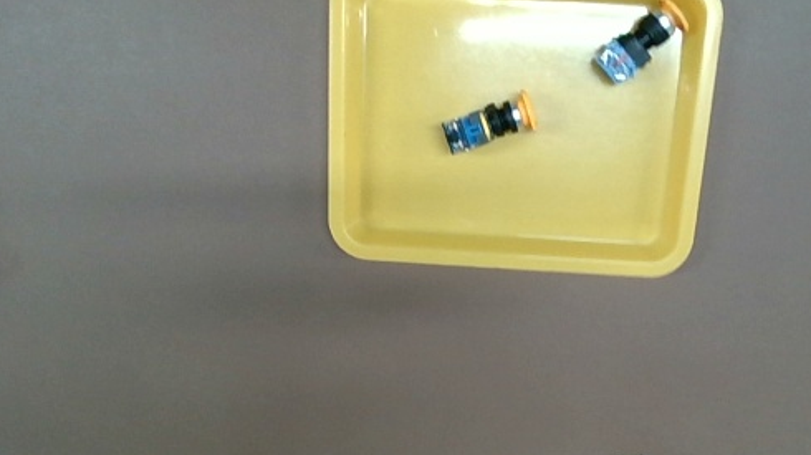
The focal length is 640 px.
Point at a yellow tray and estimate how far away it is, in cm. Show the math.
Pixel: (350, 118)
Endpoints: (328, 107), (710, 127)
Span in pixels = sqrt((710 - 328)^2 + (127 - 107)^2) = 383 px
True span: about 33.4 cm
Distance = focal length * true span / span in pixels = 640 * 33.4 / 383 = 55.8 cm
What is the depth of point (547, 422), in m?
0.652
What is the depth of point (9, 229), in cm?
63.8
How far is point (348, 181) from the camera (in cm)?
58.9
